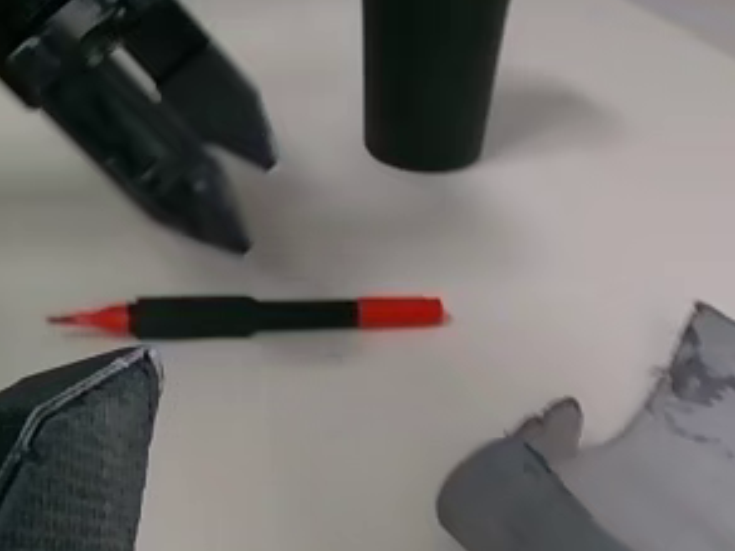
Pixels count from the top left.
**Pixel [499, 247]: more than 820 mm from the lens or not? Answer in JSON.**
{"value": false}

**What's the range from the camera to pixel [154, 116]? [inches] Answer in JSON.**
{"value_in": 12.6}

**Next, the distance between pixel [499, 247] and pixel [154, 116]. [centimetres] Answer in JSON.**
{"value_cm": 16.1}

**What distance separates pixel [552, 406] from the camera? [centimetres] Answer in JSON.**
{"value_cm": 29.4}

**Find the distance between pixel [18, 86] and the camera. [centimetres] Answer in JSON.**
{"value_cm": 32.1}

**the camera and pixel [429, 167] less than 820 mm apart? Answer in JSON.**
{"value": true}

